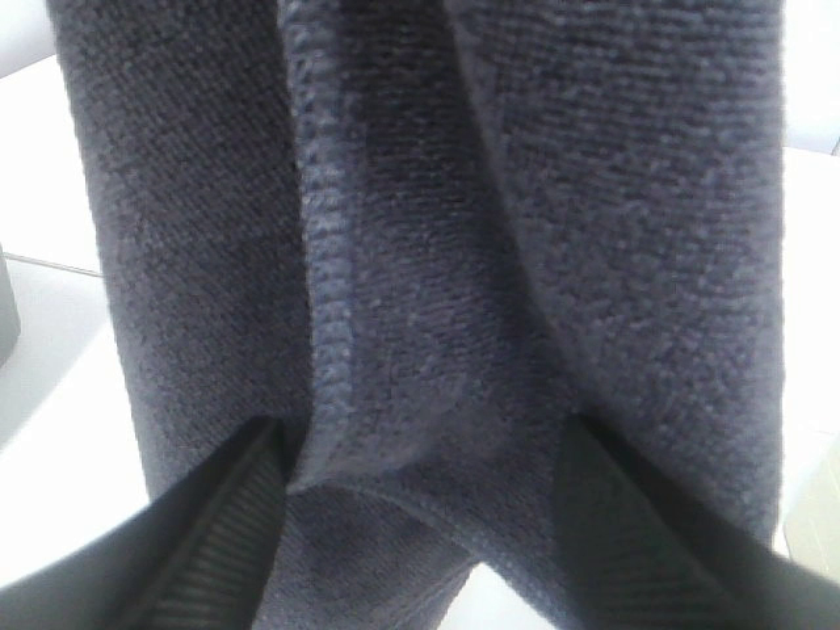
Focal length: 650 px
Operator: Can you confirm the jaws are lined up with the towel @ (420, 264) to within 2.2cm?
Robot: No
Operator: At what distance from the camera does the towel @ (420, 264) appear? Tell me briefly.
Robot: 10.9cm or so.
